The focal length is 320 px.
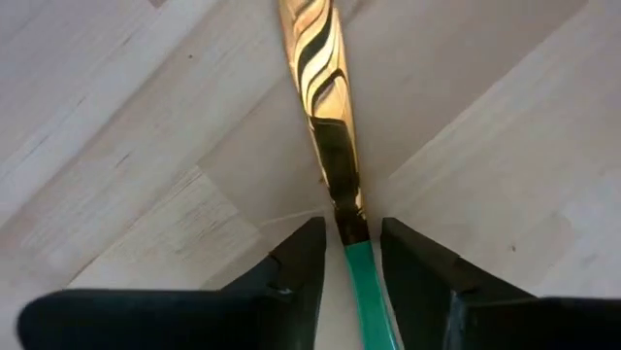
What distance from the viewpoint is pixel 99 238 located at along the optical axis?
100 mm

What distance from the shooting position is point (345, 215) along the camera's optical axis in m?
0.095

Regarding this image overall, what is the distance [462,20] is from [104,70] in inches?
4.27

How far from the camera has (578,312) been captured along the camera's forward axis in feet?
0.111

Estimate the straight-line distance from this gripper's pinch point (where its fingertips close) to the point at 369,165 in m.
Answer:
0.028

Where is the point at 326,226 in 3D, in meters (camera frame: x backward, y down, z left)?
(-0.096, 0.014, -0.004)

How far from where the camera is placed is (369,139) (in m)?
0.093

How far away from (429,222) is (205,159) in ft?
0.235

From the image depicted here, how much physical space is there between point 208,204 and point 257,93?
3.7cm

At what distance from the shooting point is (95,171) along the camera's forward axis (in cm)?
9.8

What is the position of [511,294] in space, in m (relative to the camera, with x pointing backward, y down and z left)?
(-0.057, 0.021, -0.037)

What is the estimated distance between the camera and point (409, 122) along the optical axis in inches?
3.69

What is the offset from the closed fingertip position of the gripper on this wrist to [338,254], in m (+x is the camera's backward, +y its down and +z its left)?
(0.014, 0.004, 0.003)

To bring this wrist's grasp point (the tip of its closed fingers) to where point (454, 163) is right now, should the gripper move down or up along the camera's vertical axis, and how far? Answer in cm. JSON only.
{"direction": "up", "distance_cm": 2.3}

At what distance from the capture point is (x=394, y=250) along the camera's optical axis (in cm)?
8.6

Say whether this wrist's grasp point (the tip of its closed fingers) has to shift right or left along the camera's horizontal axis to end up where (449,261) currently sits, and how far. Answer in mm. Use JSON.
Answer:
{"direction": "right", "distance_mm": 21}

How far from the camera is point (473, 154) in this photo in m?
0.094

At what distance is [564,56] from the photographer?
9.1cm

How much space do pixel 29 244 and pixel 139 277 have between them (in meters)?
0.037

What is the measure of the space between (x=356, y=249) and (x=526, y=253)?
5.3cm

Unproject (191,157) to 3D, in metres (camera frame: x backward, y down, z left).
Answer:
(-0.097, -0.006, 0.037)

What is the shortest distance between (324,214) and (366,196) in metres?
0.014
